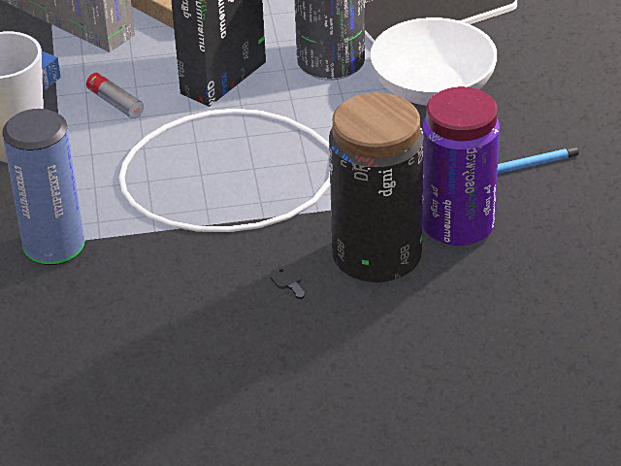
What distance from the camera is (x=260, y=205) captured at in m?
1.583

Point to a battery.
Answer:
(114, 95)

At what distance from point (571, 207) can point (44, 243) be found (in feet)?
1.502

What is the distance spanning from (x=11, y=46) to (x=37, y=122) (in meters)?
0.182

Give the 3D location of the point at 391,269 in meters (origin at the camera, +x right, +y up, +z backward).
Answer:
(0.067, -0.030, -1.489)

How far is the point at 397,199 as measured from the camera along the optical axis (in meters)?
1.441

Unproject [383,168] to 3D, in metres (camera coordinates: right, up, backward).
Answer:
(0.058, 0.051, -1.415)

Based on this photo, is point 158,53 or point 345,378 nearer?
point 345,378

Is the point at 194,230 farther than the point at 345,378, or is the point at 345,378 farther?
the point at 194,230

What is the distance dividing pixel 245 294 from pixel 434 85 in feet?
1.072

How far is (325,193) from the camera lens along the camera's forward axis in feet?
5.225

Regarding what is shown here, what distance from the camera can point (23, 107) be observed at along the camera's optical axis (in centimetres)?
159.5

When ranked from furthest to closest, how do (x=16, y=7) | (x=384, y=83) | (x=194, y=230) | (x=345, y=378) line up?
(x=16, y=7)
(x=384, y=83)
(x=194, y=230)
(x=345, y=378)

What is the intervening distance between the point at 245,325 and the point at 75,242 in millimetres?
170

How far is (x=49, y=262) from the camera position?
5.003 feet

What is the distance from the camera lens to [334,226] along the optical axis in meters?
1.488

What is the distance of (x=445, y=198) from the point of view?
4.910 feet

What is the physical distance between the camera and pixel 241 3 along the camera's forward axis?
1.667 meters
